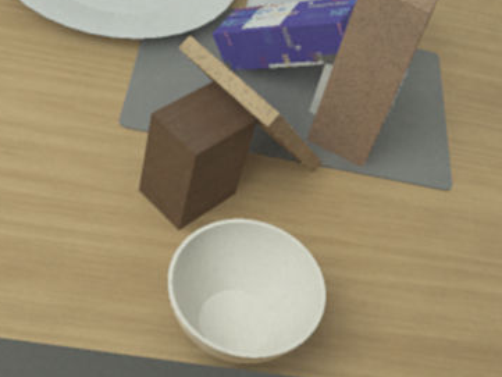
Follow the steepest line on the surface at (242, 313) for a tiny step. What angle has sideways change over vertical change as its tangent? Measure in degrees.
approx. 90°
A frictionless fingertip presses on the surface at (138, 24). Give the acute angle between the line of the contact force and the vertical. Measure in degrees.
approx. 17°
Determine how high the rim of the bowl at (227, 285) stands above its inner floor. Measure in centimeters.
approx. 5.5 cm
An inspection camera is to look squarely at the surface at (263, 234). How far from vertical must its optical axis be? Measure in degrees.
approx. 74°
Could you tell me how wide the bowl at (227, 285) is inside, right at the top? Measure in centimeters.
approx. 11.5 cm
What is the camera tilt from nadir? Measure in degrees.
approx. 40°
